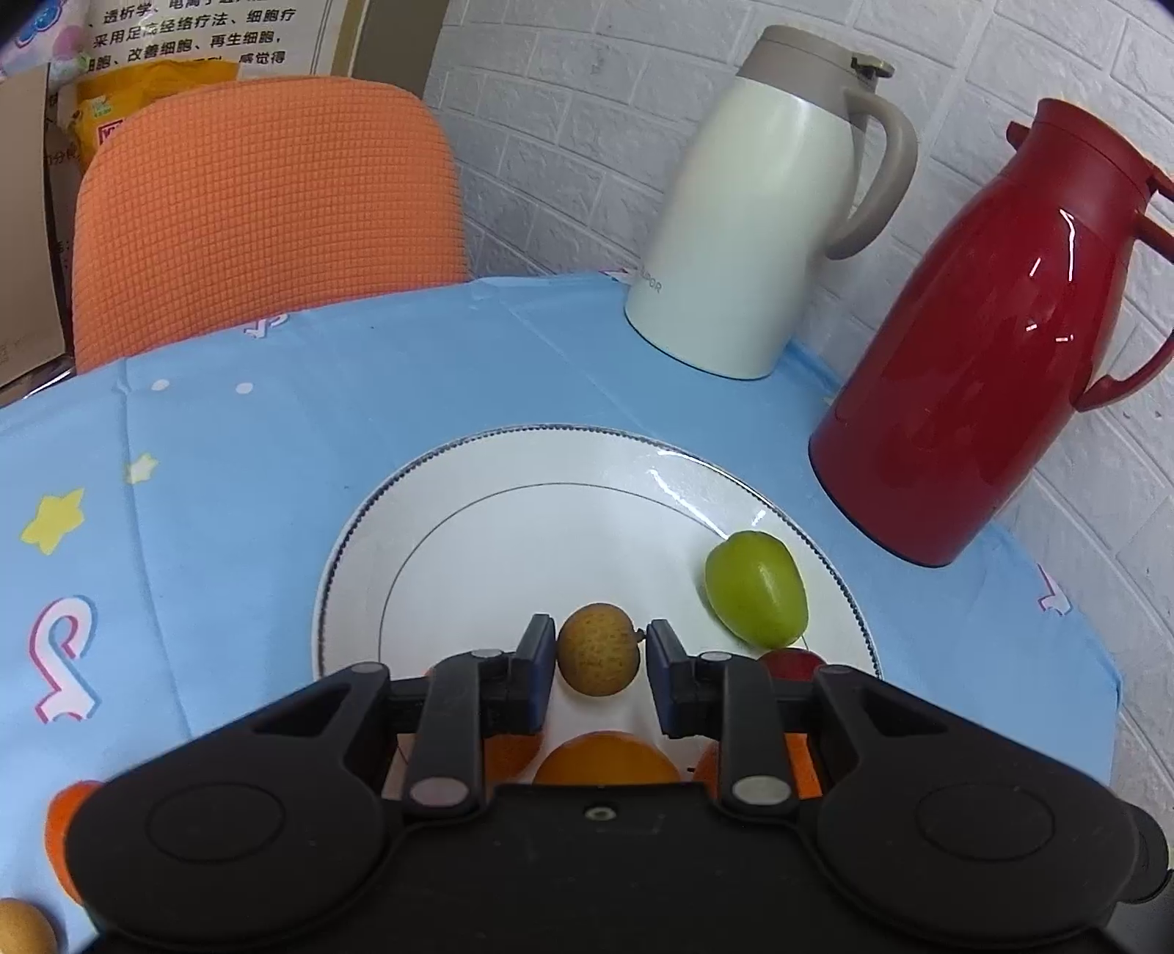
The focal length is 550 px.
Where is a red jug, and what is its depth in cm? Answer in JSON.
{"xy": [991, 353], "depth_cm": 22.0}
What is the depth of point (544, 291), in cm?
39.4
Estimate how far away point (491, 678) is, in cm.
10.9
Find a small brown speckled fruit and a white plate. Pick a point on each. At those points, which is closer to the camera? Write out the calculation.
Small brown speckled fruit: pixel (600, 650), depth: about 14.7 cm
White plate: pixel (514, 529), depth: about 21.5 cm
Depths: 14.7 < 21.5
Closer to the camera: small brown speckled fruit
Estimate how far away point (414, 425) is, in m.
0.254
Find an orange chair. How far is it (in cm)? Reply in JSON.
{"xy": [272, 199], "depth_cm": 31.3}
